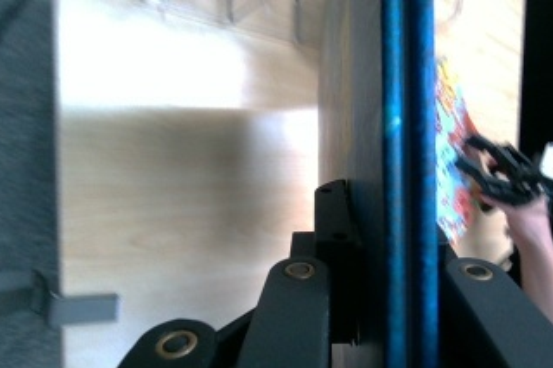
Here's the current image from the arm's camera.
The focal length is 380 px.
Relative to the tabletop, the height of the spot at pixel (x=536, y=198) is 12 cm.
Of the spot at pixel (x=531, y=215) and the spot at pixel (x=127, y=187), the spot at pixel (x=531, y=215) is higher.
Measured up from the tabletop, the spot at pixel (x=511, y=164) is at 8 cm.
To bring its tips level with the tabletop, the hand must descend 25 cm.
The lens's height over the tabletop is 33 cm.
